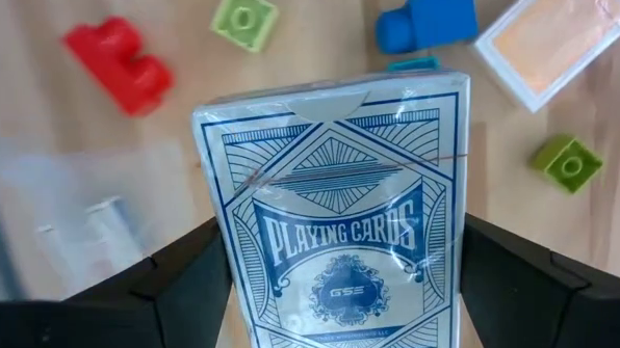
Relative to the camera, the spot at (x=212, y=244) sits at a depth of 85 millimetres.
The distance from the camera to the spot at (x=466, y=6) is 203 millimetres.
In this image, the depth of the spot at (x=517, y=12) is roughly 213 millimetres.
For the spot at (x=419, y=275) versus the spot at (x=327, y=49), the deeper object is the spot at (x=327, y=49).
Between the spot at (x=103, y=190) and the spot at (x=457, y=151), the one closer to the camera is the spot at (x=457, y=151).
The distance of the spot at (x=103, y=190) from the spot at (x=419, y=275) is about 270 millimetres.
